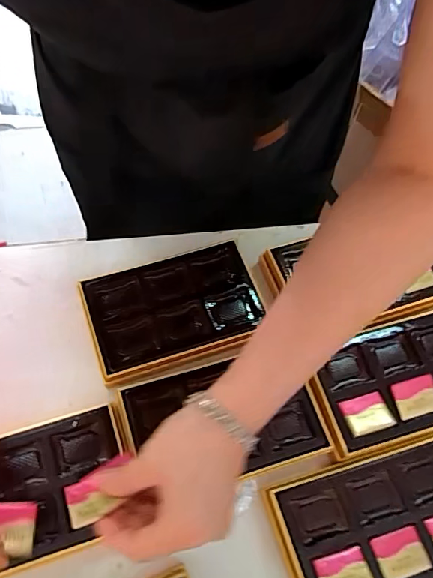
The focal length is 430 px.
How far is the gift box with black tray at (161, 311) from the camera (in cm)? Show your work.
Edge pixels: (91, 333), (255, 286)
True size ~ 16.5 cm
Apparent size = sqrt((255 - 91)**2 + (333 - 286)**2) = 171 px
Distance from the camera = focal length * true size / apparent size = 430 * 16.5 / 171 = 41.5 cm
